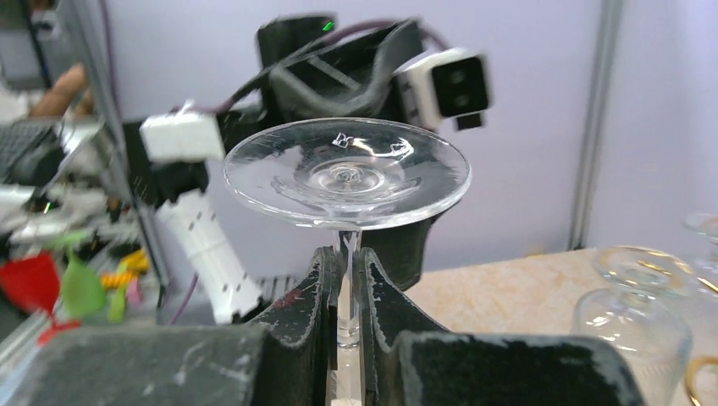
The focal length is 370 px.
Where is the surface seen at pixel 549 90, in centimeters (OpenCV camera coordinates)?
(41.6, -25.3, 79.5)

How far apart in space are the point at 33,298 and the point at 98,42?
0.52 m

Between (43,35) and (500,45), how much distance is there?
83.9 cm

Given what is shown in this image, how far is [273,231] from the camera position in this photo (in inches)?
33.38

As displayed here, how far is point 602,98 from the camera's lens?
792 mm

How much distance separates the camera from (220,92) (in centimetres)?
72.4

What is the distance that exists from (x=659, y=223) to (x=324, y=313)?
86.9 cm

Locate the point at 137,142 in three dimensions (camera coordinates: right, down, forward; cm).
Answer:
(-28.4, -8.1, 46.6)

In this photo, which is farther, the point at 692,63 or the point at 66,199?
the point at 66,199

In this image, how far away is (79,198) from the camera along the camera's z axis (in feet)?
4.11

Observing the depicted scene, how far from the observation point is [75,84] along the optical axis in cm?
67.0

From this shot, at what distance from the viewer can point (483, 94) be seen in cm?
26.6

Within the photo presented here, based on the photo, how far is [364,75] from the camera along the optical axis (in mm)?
205

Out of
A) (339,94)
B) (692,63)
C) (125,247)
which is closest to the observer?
(339,94)

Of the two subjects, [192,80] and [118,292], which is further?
[118,292]

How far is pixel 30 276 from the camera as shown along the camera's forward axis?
0.70 meters

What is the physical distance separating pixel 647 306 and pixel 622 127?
26.72 inches
